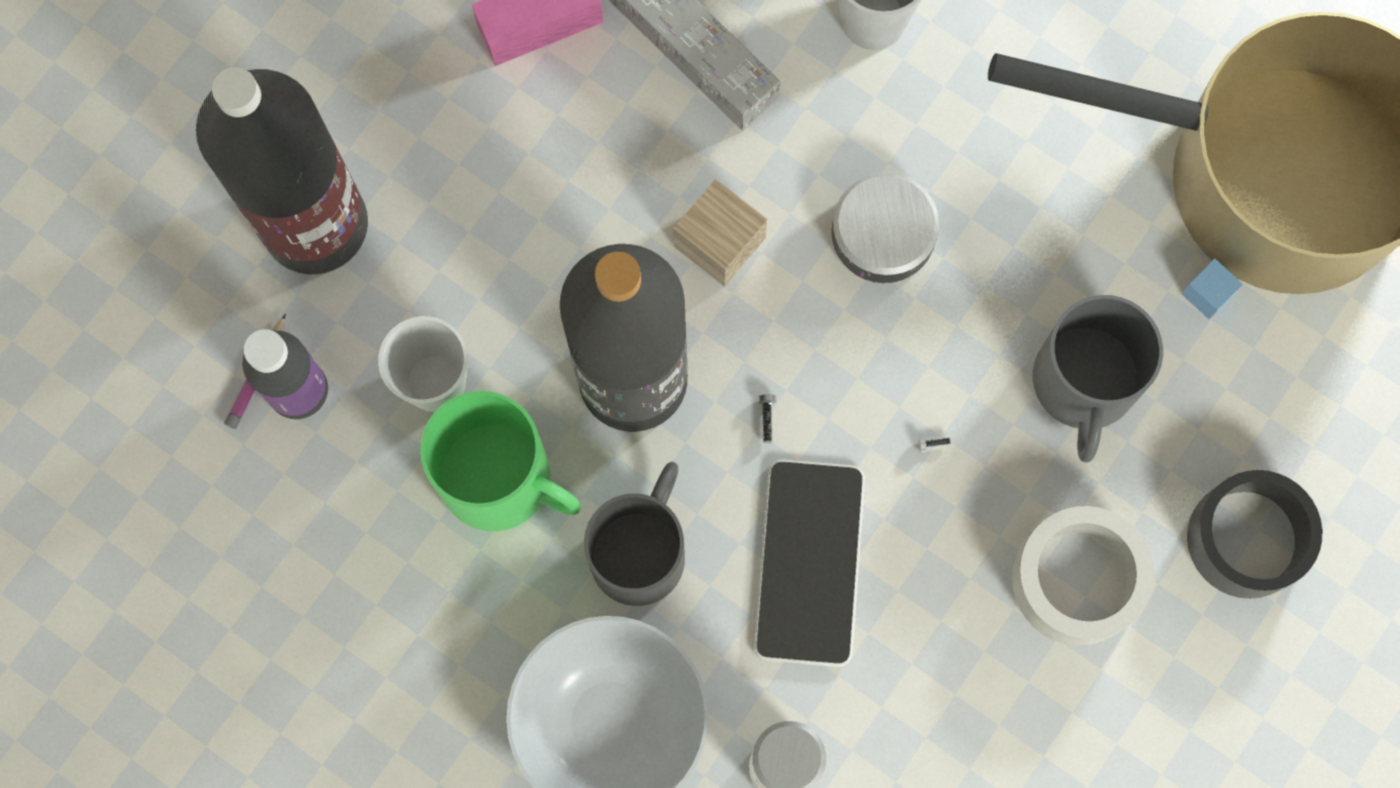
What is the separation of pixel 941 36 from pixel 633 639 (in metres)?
0.565

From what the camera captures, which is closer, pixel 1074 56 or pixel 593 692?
pixel 593 692

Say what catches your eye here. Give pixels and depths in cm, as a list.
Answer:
- bottle (282, 169): 154.6 cm
- mug (637, 544): 172.5 cm

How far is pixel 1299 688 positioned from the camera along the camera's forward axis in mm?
1703

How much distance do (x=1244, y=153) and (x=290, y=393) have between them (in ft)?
2.606

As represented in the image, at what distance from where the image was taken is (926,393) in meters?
1.755

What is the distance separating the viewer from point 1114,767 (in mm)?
1690

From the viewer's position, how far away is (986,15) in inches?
71.87

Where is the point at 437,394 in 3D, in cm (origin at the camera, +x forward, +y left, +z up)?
(175.2, 21.0, 0.0)

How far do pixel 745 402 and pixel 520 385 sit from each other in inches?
7.14

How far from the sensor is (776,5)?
182.8 cm

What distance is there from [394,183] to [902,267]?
0.422 meters

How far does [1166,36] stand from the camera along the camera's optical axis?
5.974 feet

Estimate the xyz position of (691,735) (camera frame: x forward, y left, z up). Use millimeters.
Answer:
(1666, 6, -260)

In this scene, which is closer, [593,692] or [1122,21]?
[593,692]

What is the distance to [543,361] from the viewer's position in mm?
1762

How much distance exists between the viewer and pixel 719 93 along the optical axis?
1.773 meters
